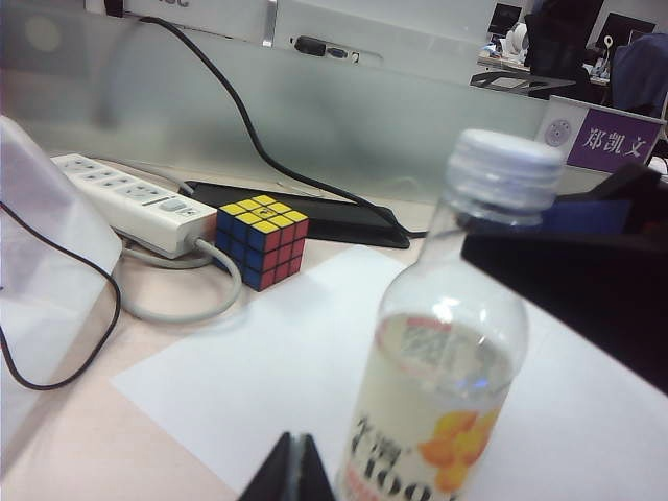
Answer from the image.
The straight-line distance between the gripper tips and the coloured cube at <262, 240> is thirty centimetres.
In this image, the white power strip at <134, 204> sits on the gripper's left.
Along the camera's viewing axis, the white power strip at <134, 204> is forty-one centimetres out.
